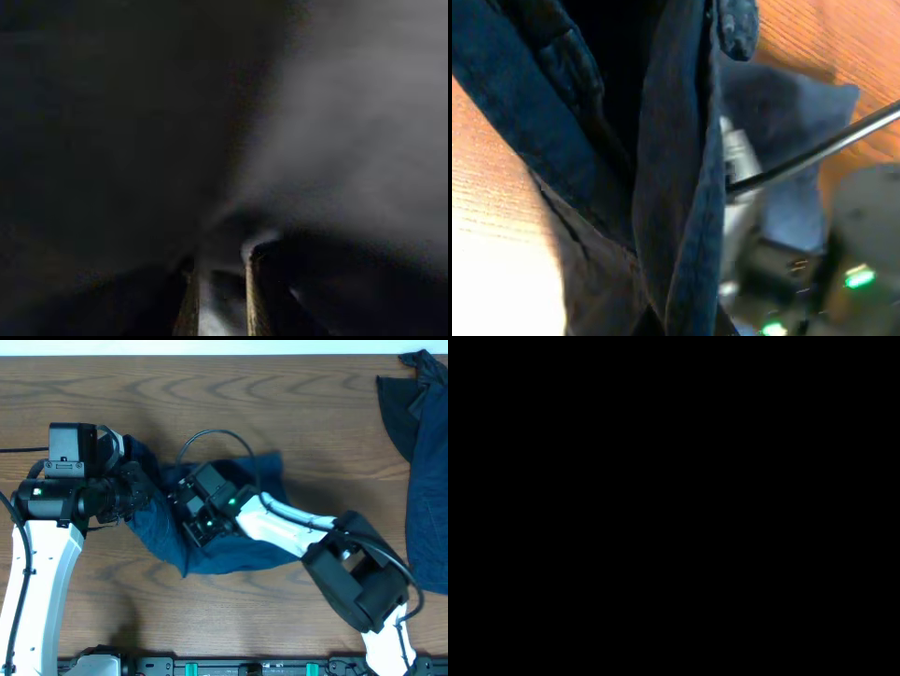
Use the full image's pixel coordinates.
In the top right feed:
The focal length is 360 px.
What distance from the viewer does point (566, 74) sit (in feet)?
0.761

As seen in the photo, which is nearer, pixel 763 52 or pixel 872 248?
pixel 872 248

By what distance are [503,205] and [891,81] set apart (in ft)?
1.515

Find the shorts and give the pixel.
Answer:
(671, 199)

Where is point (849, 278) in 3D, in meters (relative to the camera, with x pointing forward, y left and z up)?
(0.128, -0.064, -0.041)

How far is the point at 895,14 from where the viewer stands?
43.8 cm

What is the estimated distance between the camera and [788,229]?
304 millimetres

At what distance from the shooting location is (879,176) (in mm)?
144

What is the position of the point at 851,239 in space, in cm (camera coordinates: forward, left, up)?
(12.8, -6.4, -2.6)

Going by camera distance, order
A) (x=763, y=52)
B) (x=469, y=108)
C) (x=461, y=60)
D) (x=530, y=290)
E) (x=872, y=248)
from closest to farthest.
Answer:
(x=872, y=248)
(x=461, y=60)
(x=469, y=108)
(x=530, y=290)
(x=763, y=52)

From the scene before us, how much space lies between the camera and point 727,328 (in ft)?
0.228

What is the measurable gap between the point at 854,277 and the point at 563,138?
0.593ft

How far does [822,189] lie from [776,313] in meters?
0.254

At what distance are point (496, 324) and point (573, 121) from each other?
16.2cm

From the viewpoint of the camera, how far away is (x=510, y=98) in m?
0.214

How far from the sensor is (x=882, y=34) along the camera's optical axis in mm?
430

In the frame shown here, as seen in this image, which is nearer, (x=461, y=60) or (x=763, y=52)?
(x=461, y=60)

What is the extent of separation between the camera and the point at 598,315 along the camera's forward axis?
265 mm
